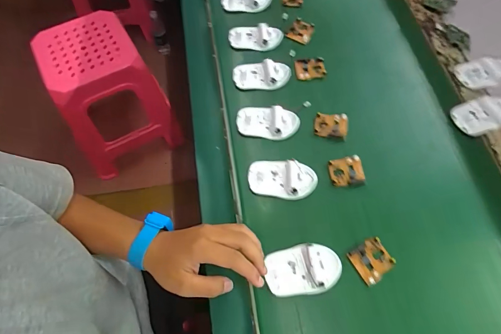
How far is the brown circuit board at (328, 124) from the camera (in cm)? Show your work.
Edges: (313, 126), (348, 126)
Actual span ≈ 5.7 cm
Span in the image = 348 − 313 = 35 px
Focal length ≈ 320 px
Distance = focal length × actual span ÷ span in the image = 320 × 5.7 ÷ 35 = 52.1 cm
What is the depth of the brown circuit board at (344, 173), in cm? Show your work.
Edges: (329, 176), (363, 169)
Actual span ≈ 5.3 cm
Span in the image = √((363 − 329)² + (176 − 169)²) = 35 px
Distance = focal length × actual span ÷ span in the image = 320 × 5.3 ÷ 35 = 48.5 cm
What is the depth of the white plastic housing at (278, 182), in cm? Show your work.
Edges: (247, 180), (318, 180)
Actual span ≈ 10.5 cm
Span in the image = 318 − 247 = 71 px
Distance = focal length × actual span ÷ span in the image = 320 × 10.5 ÷ 71 = 47.3 cm
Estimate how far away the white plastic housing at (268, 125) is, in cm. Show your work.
Edges: (235, 123), (300, 123)
Actual span ≈ 10.6 cm
Span in the image = 300 − 235 = 65 px
Distance = focal length × actual span ÷ span in the image = 320 × 10.6 ÷ 65 = 52.2 cm
